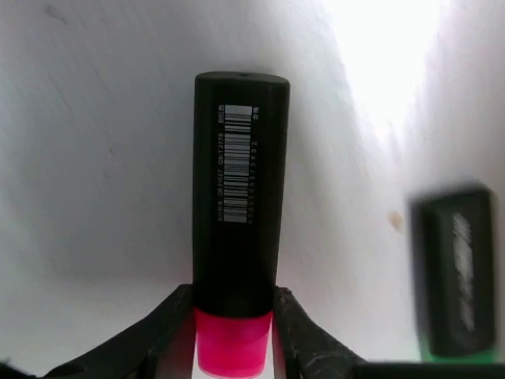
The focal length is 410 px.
Query: Check whether the width of the pink-ended highlighter at (x=242, y=107) is under 1 centimeter.
A: Yes
B: No
Result: B
Query: what is distance of the pink-ended highlighter at (x=242, y=107) to the camera
A: 1 centimeter
B: 5 centimeters
C: 10 centimeters
D: 2 centimeters
Result: C
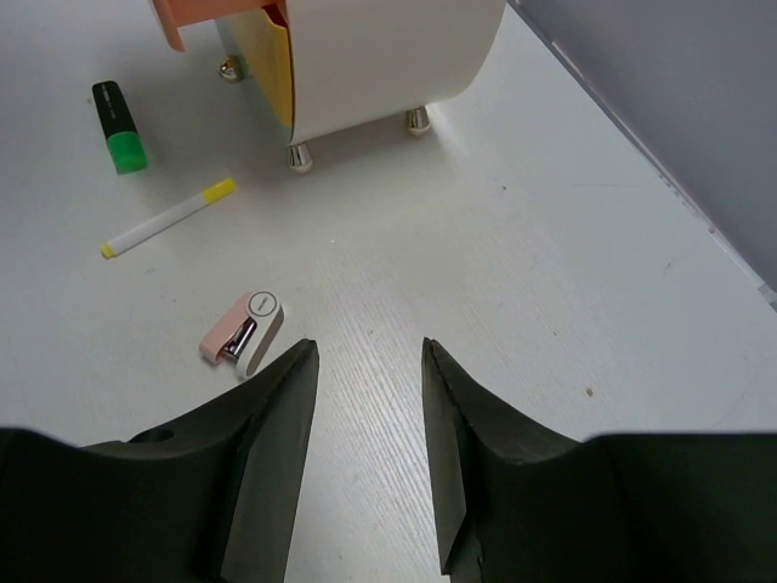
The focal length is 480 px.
Query: Check whether the width of the green highlighter at (x=119, y=130) is under 1 centimeter.
A: No
B: Yes
Result: A
Query: what is distance of the green highlighter at (x=119, y=130) to the camera
A: 21 centimeters
B: 43 centimeters
C: 88 centimeters
D: 183 centimeters
Result: B
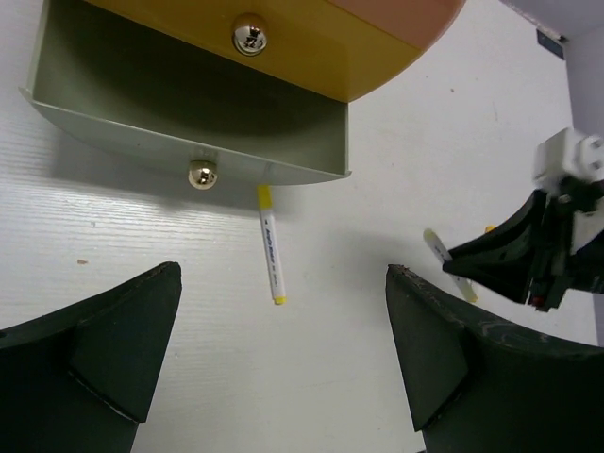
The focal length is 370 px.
Query: Check whether the width of the small shiny knob at (x=202, y=172) is under 0.87 centimeters.
A: Yes
B: No
Result: B
Query: what is distance of the small shiny knob at (x=202, y=172) to the camera
A: 27 centimeters
B: 7 centimeters
C: 4 centimeters
D: 14 centimeters
Result: A
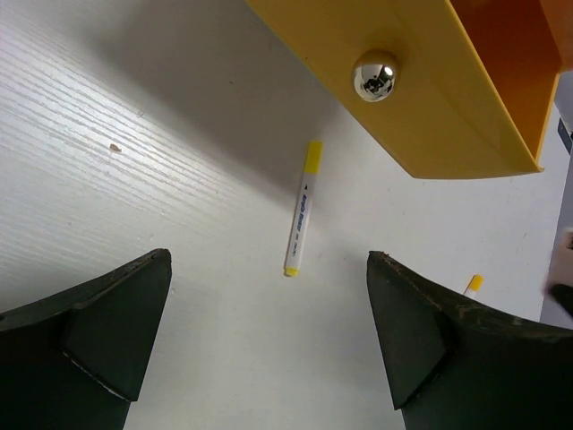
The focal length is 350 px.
Query: what is distance of the yellow semicircular drawer at (x=464, y=114) to the camera
A: 35 centimeters
B: 17 centimeters
Result: B
